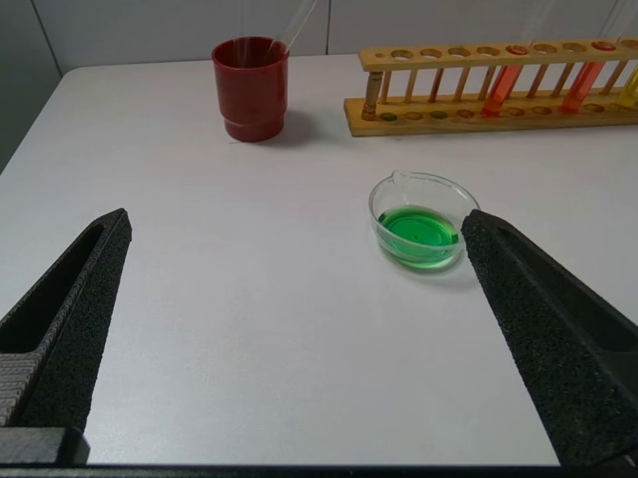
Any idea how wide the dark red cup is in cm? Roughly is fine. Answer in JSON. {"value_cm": 7}
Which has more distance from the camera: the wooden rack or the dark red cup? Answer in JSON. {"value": "wooden rack"}
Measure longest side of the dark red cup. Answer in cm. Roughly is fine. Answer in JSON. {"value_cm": 12}
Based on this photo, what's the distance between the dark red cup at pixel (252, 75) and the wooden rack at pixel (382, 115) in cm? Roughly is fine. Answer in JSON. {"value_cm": 17}
